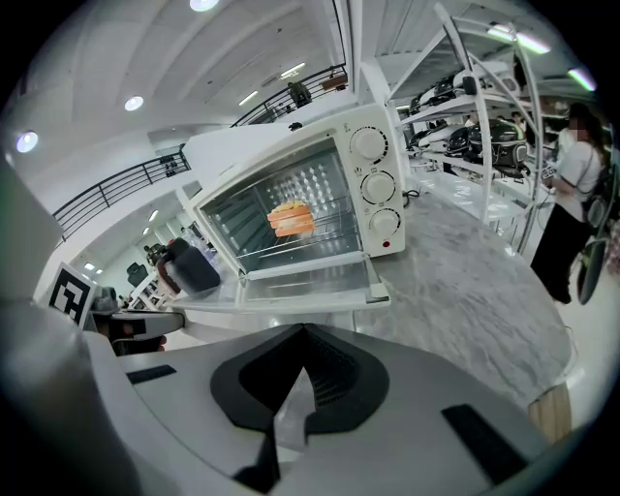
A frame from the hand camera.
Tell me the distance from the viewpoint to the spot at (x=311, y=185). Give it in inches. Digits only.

17.8

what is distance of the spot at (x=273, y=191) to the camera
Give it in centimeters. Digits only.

49.1

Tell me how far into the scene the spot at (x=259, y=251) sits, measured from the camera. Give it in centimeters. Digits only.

45.0

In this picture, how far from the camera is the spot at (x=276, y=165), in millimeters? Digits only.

235

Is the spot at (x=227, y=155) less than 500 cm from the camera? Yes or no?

yes

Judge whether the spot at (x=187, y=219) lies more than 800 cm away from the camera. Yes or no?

no

